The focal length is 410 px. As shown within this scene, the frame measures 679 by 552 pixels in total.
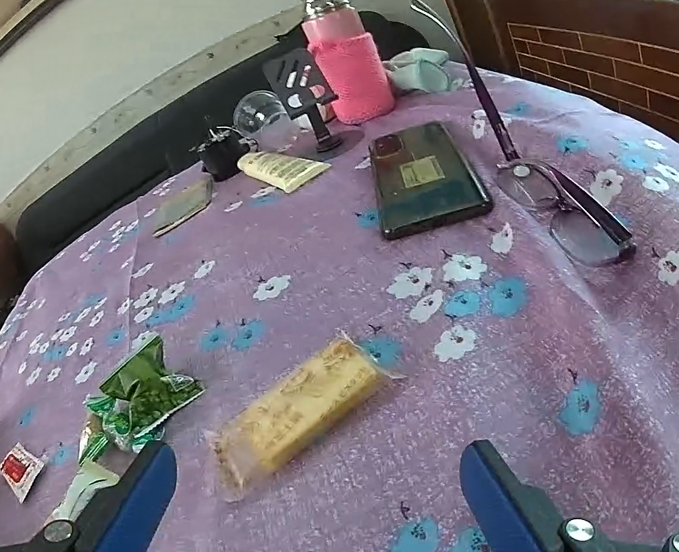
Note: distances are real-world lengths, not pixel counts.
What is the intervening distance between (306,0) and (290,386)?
449mm

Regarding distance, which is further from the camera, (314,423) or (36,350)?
(36,350)

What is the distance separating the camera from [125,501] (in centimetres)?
7.3

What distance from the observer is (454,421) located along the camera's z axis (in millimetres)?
151

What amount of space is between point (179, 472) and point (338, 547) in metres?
0.100

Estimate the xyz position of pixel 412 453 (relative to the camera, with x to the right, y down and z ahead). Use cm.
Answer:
(2.9, 6.8, 14.7)

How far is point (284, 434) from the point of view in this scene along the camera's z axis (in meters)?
0.168

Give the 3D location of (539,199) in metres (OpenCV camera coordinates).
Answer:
(0.127, -0.052, 0.238)

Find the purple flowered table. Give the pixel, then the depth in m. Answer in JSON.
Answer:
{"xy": [620, 415], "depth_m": 0.113}

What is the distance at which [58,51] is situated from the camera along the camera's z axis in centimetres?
124.7

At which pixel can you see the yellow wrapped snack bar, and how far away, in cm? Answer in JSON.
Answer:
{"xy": [299, 415], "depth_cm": 17.3}

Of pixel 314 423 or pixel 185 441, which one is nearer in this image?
pixel 314 423

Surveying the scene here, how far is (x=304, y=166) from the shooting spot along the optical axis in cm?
40.3

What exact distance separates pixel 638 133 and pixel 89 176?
1.698 metres

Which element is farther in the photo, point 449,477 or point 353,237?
point 353,237

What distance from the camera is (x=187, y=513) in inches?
6.28

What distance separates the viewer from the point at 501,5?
1007 millimetres

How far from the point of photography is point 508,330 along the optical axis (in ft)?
0.574

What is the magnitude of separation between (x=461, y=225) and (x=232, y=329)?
16.2 centimetres
